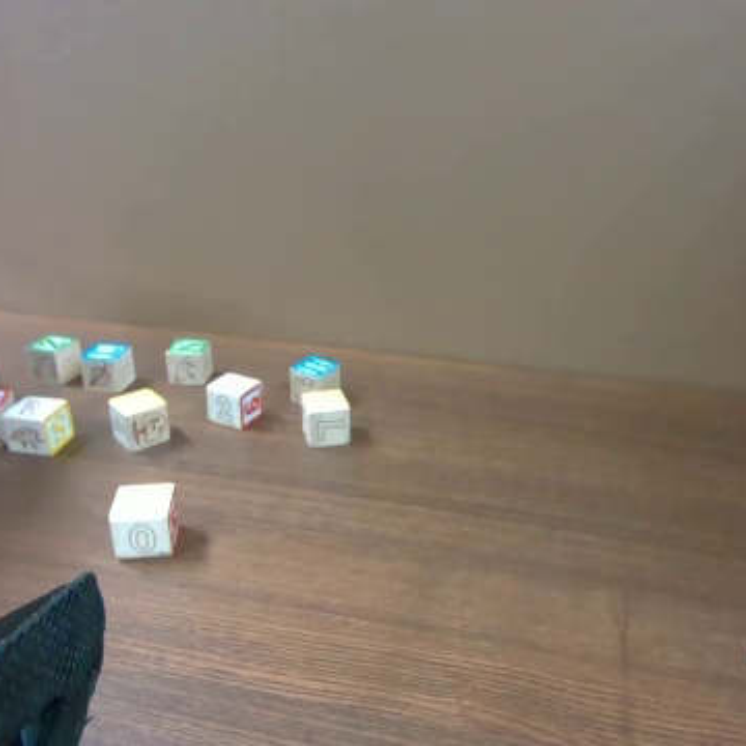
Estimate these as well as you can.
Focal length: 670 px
> Were the oval-marked cube at (36, 425) exchanged with an item placed at the very middle of the picture, in which direction, left or right, would the oval-marked cube at (36, 425) be carried?
A) right
B) left
A) right
> In the picture, is moving to the oval-marked cube at (36, 425) from the centre a move towards or away from the right edge?
A) towards
B) away from
B) away from
